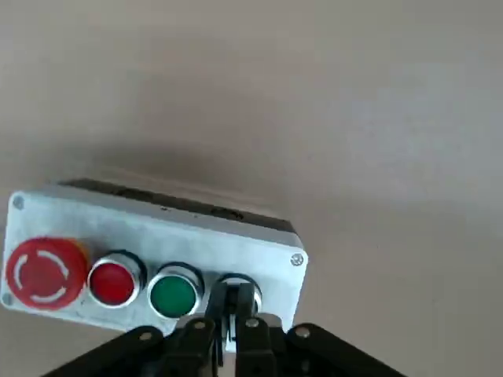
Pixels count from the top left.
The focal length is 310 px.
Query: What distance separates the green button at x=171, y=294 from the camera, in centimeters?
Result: Roughly 15.8 cm from the viewpoint.
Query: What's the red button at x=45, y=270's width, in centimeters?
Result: I'd estimate 3.9 cm.
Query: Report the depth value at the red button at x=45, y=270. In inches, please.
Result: Depth: 5.9 in.
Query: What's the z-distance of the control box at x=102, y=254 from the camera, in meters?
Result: It's about 0.167 m away.
